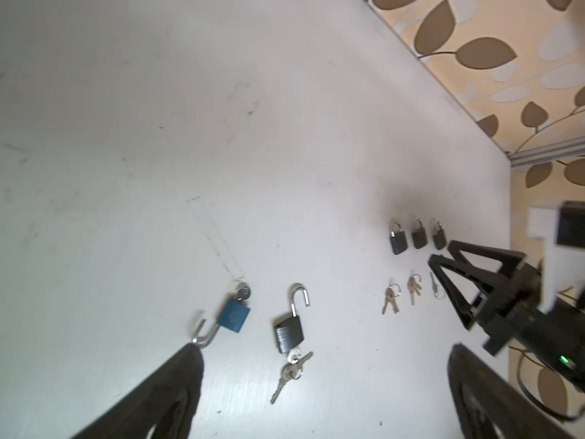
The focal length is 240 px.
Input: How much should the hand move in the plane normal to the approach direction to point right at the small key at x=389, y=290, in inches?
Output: right by 4 in; down by 7 in
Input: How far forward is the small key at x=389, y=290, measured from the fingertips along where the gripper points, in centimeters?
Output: 24 cm
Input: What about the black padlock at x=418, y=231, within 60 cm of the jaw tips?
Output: yes
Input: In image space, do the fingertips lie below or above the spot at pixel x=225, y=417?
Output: above
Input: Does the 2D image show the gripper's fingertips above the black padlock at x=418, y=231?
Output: no
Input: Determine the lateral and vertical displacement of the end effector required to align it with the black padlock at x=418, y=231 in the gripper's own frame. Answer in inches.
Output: right by 7 in; down by 5 in
